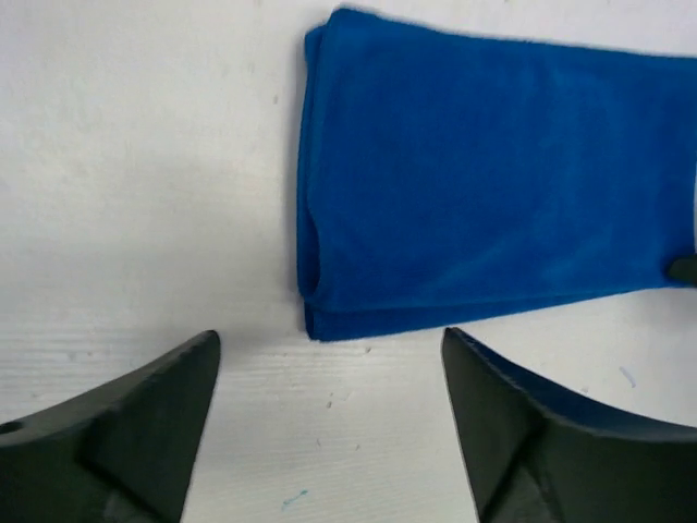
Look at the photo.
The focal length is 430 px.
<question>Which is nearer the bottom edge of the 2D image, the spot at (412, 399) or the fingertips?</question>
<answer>The spot at (412, 399).</answer>
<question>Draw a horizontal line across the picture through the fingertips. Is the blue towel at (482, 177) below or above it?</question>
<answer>Above.</answer>
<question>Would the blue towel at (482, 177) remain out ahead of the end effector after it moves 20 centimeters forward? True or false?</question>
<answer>False.</answer>
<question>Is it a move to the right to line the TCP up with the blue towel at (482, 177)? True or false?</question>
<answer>True.</answer>
